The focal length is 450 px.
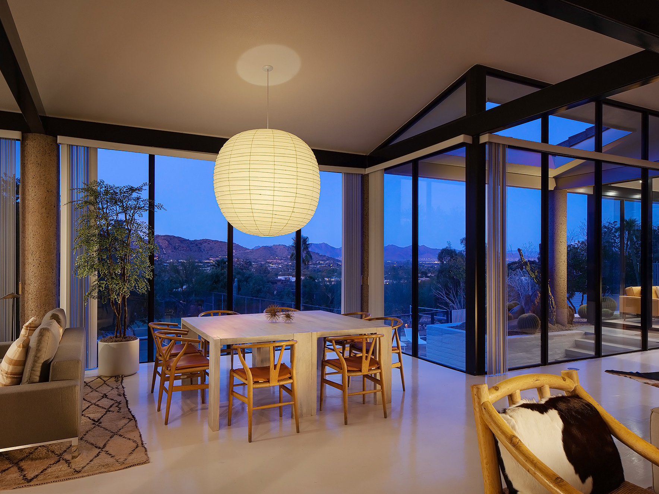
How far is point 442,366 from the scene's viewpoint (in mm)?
5793

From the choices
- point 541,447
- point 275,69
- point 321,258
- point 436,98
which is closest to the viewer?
point 541,447

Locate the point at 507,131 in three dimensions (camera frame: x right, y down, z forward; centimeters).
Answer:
(214, -139, 546)

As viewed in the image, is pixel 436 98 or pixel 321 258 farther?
pixel 321 258

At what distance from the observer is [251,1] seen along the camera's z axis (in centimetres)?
396

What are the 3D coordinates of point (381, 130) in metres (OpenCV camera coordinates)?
(0.77, -1.72, 6.67)

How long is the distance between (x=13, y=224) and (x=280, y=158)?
3786 millimetres

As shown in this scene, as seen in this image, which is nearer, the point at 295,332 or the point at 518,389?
the point at 518,389

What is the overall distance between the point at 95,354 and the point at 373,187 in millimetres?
4544

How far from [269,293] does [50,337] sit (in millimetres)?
3776

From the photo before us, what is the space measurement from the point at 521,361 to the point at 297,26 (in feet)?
15.1

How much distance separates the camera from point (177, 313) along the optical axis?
609cm

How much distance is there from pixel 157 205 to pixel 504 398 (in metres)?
4.68

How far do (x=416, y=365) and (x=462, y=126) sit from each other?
304cm

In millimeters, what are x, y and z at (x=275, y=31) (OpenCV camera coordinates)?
(-515, -2060, 4348)

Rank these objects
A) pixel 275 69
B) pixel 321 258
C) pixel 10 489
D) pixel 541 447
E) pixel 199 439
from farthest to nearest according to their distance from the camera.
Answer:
1. pixel 321 258
2. pixel 275 69
3. pixel 199 439
4. pixel 10 489
5. pixel 541 447

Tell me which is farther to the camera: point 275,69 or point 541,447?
point 275,69

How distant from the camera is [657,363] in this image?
19.0ft

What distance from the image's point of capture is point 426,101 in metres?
6.03

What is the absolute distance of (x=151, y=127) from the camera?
5871mm

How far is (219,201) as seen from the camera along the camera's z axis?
3815 mm

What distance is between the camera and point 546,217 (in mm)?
5699

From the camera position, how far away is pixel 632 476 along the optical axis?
9.50ft
